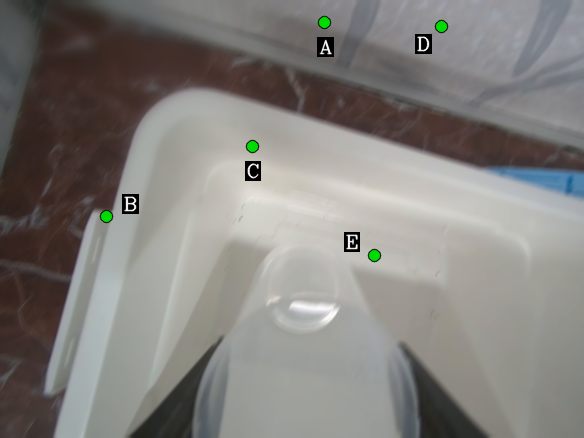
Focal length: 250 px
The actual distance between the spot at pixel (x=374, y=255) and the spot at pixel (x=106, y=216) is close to 26.5 centimetres.
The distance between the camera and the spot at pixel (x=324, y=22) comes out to 28.5 centimetres.
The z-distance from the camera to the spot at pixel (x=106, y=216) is 14.4 centimetres.
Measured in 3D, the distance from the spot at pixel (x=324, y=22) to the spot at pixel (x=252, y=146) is 23.1 centimetres.
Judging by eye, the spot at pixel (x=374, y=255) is 30.3 centimetres from the camera.
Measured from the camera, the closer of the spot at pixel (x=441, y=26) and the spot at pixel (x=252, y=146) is the spot at pixel (x=252, y=146).
